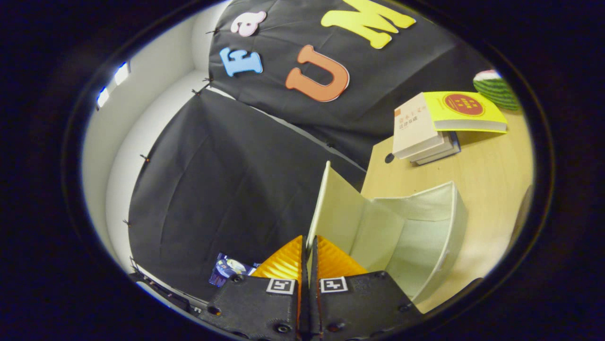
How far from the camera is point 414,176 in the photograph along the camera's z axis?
16.97 inches

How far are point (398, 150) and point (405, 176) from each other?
133mm

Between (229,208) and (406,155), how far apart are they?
947mm

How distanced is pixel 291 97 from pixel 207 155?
26.04 inches

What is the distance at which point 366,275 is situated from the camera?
6.5cm

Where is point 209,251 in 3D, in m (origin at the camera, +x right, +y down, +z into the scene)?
(-0.663, 0.571, 0.768)

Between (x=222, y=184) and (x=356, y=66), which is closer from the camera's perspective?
(x=356, y=66)

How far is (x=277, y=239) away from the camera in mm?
894

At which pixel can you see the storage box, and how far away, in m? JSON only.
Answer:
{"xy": [416, 237], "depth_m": 0.299}

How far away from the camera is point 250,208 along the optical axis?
878 mm

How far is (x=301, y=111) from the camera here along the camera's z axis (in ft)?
2.806

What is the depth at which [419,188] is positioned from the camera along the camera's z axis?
38.9cm

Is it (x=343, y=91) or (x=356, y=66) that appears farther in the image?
(x=343, y=91)

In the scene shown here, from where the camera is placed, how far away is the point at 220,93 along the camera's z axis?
891 mm

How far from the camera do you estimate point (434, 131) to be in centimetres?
28.5

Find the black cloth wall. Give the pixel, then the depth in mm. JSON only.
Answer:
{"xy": [222, 190], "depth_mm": 844}

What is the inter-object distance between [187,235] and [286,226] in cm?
70.2

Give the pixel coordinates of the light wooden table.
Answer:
(482, 175)

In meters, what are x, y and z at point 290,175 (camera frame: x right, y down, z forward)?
(-0.106, -0.007, 0.928)

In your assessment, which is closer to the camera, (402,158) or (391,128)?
(402,158)
